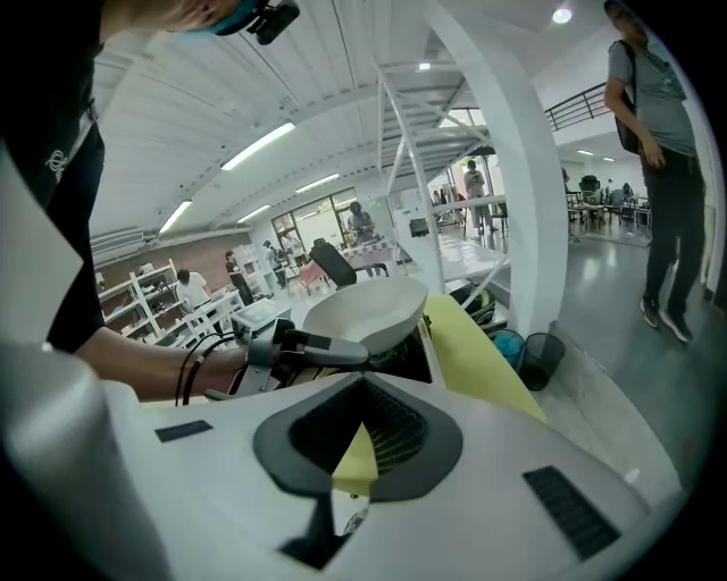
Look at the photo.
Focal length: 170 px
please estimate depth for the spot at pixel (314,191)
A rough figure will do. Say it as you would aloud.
four hundred forty-seven centimetres
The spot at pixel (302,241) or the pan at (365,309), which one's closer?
the pan at (365,309)
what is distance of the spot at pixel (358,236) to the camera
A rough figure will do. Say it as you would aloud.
two hundred seventy-five centimetres
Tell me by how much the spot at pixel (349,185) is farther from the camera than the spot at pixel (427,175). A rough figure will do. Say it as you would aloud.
two hundred eighty-two centimetres
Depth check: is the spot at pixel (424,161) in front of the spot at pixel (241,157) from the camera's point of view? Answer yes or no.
yes
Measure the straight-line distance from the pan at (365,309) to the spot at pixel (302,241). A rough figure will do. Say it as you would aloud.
five hundred two centimetres
